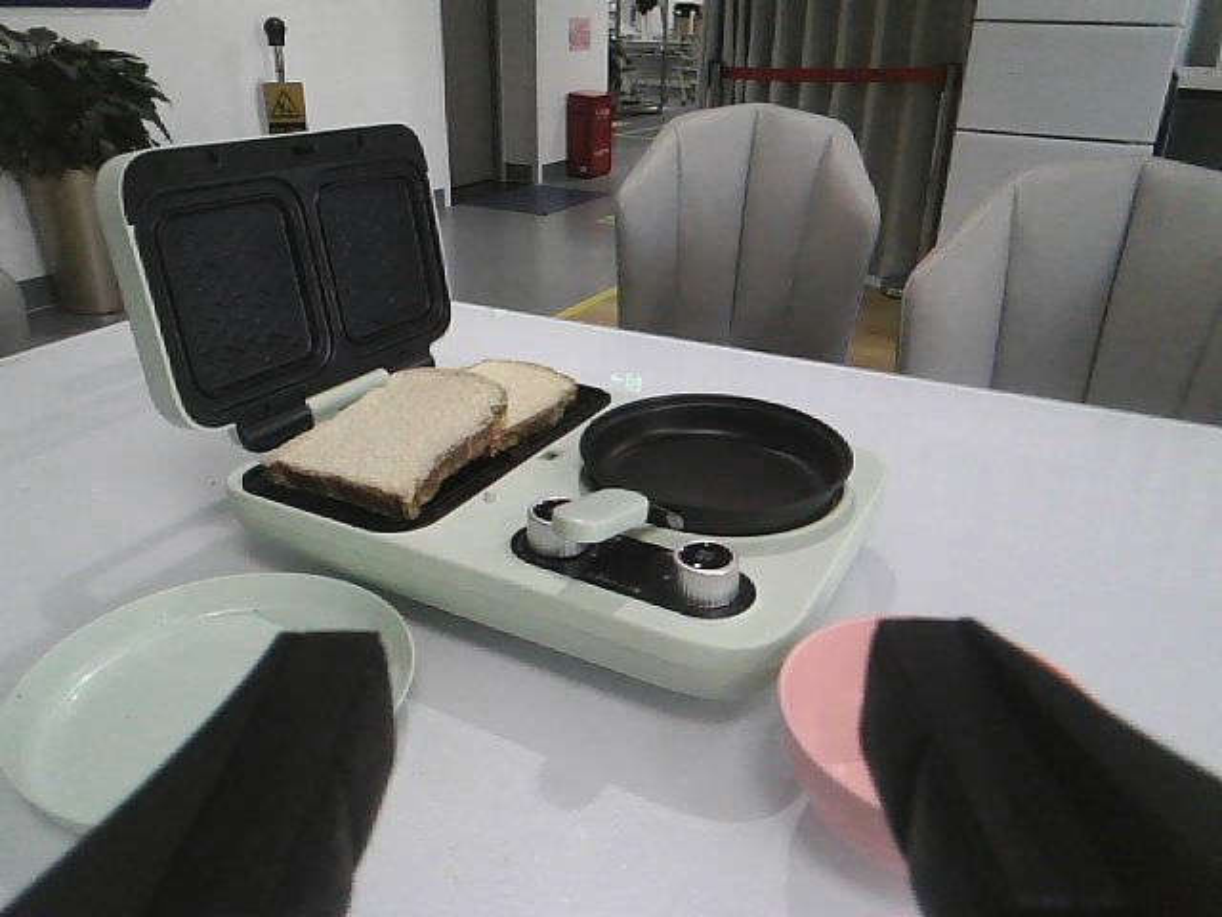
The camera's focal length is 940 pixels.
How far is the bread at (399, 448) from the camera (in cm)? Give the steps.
Real size: about 13.1 cm
Opposite edges: (326, 495), (498, 386)
Size in the image = sqrt((498 - 326)^2 + (495 - 386)^2) = 204 px
Depth = focal length * real size / size in the image = 940 * 13.1 / 204 = 60.4 cm
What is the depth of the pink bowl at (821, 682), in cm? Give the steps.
Real size: about 9.4 cm
Opposite edges: (825, 628), (848, 841)
Size in the image = sqrt((848 - 825)^2 + (841 - 628)^2) = 214 px
Depth = focal length * real size / size in the image = 940 * 9.4 / 214 = 41.3 cm
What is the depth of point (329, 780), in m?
0.08
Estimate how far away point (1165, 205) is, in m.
1.19
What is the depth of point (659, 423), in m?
0.63
